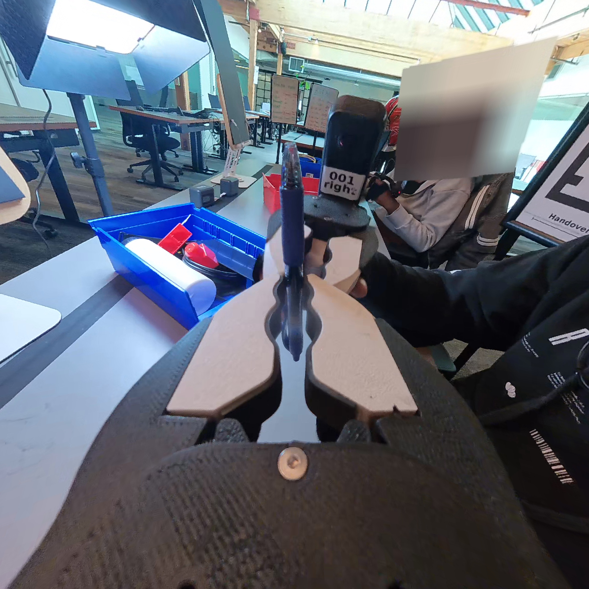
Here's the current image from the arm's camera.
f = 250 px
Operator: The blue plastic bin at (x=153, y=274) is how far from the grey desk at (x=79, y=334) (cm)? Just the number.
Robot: 14.2
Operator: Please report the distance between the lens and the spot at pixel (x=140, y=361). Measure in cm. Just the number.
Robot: 34.7
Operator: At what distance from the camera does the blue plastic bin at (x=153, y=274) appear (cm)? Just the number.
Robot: 36.2
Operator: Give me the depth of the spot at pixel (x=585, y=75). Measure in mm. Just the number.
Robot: 4095
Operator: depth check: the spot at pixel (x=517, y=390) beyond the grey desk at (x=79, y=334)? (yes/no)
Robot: no
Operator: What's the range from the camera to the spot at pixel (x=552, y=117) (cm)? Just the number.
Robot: 431.6
